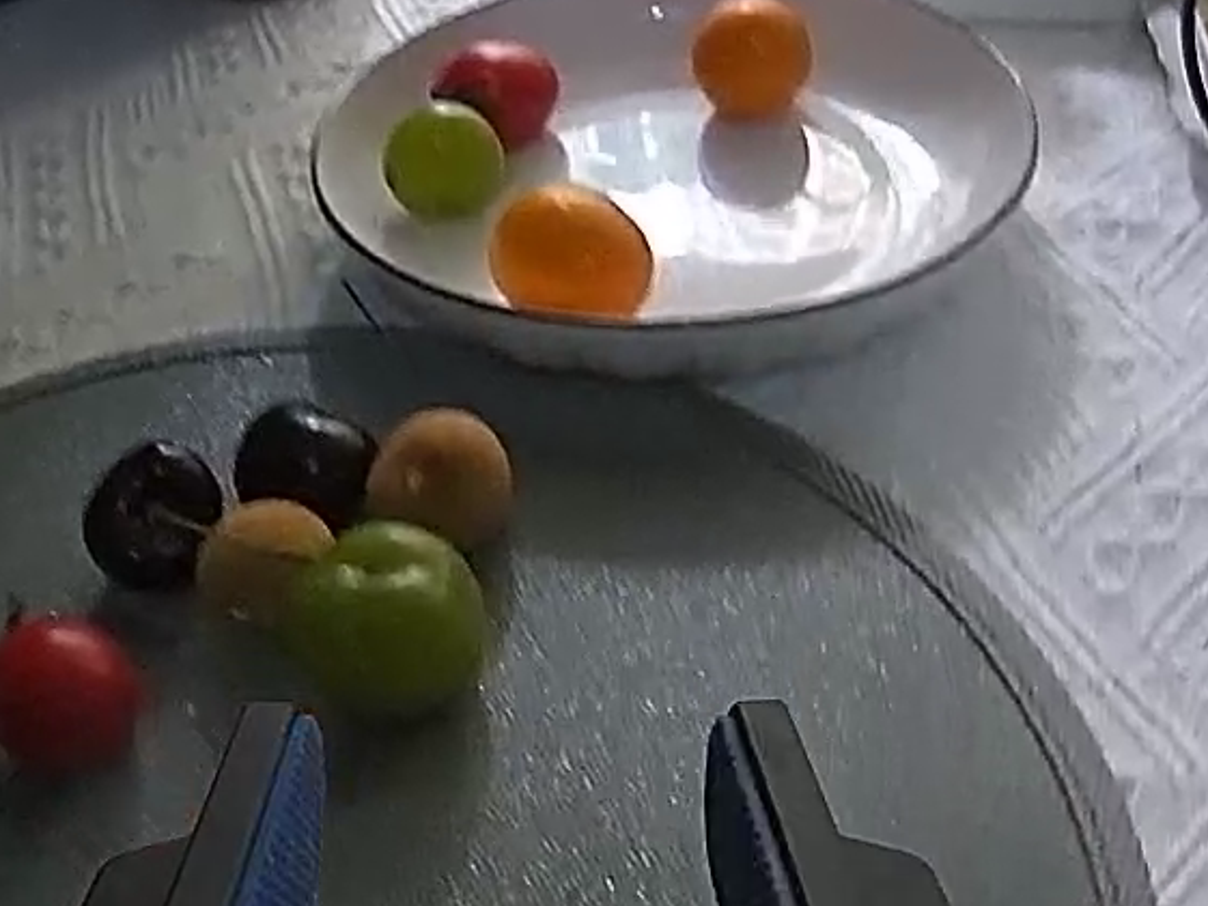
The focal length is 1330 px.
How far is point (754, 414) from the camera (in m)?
0.273
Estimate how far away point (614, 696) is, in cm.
22.2
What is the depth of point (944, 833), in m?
0.191
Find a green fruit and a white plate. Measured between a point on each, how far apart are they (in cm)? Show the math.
Green fruit: at (392, 629), depth ≈ 20.8 cm
White plate: at (799, 231), depth ≈ 31.3 cm
Offset across the image ≈ 11.7 cm
Depth offset = 31.3 - 20.8 = 10.5 cm
Straight-line distance = √(offset across the image² + depth offset²) = √(11.7² + 10.5²) = 15.7 cm
